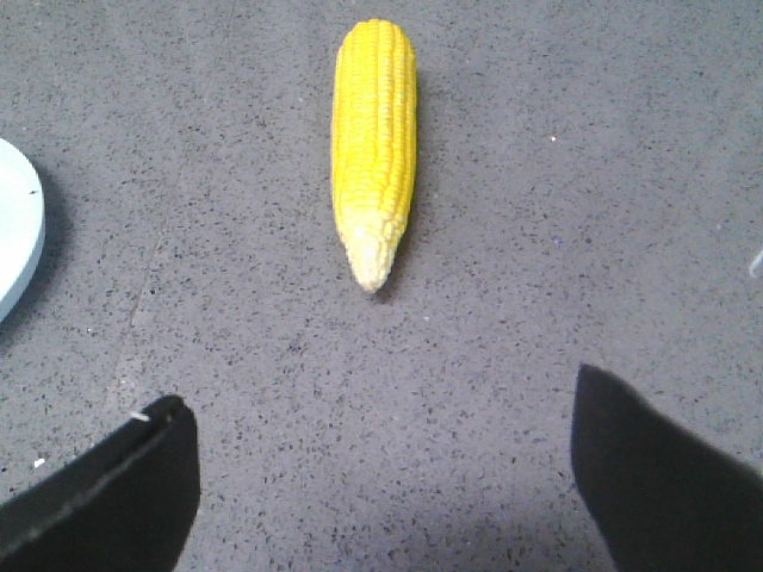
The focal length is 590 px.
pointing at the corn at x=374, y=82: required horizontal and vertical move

0.7 centimeters to the left, 5.5 centimeters up

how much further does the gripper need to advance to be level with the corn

about 24.9 centimeters

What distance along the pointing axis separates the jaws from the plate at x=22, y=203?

about 22.4 centimeters

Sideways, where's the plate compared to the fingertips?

20.3 centimeters to the left

